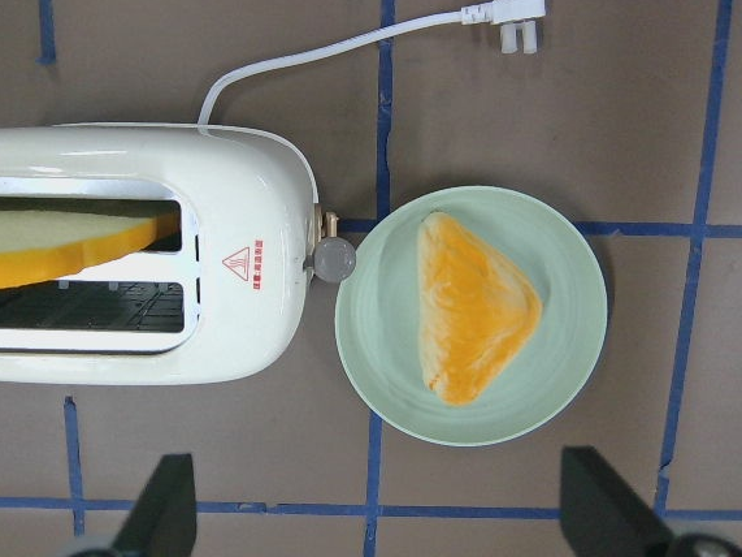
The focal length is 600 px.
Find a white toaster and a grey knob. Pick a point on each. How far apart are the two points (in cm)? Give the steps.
White toaster: pixel (203, 306), depth ≈ 30.0 cm
Grey knob: pixel (333, 254), depth ≈ 31.6 cm
Gap in the image plane ≈ 7.0 cm
Depth gap = 31.6 − 30.0 = 1.6 cm
Straight-line distance = √(gap in the image plane² + depth gap²) = √(7.0² + 1.6²) = 7.2 cm
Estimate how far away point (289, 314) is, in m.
0.303
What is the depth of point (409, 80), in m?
0.430
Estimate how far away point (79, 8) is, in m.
0.424
